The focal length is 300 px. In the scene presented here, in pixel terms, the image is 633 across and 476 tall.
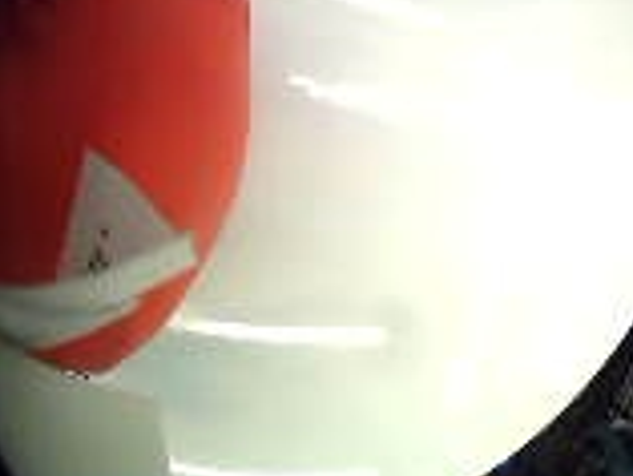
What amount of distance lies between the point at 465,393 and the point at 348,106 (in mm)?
183

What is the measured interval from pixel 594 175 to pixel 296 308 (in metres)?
0.20

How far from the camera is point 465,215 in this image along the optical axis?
0.14 m

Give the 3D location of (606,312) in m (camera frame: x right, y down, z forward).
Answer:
(0.217, 0.074, 0.159)

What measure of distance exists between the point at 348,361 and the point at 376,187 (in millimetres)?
93

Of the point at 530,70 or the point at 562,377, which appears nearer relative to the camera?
the point at 530,70

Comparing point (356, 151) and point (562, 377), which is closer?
point (356, 151)

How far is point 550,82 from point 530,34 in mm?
31

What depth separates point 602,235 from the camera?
0.14m

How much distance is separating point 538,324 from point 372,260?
0.402 feet

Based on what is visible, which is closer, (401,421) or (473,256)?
(473,256)

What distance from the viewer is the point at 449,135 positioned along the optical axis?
127 mm

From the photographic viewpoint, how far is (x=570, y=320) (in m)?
0.16

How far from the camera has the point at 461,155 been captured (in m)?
0.13

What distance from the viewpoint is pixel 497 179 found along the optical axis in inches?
5.16

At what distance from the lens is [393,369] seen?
0.539 feet

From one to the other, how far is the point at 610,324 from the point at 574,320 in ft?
0.19

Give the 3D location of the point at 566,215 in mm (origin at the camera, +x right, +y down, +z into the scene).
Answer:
(146, -10, 136)

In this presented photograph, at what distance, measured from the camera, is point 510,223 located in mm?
137

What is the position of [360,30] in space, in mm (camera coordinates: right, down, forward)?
(11, -89, 116)

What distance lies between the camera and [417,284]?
148mm
